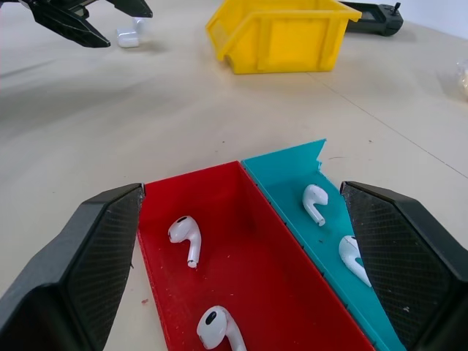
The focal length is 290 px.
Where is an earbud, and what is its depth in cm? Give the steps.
Location: (184, 229)
Edges: (176, 221), (199, 253)
Size in pixels = sqrt((199 - 176)**2 + (253 - 221)**2) = 39 px
Real size ~ 2.5 cm
Depth = focal length * real size / size in pixels = 290 * 2.5 / 39 = 18.6 cm
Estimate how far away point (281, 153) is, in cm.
21.6
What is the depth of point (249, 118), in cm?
30.7
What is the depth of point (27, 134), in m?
0.269
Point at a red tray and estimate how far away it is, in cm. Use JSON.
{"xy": [254, 270], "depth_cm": 17.8}
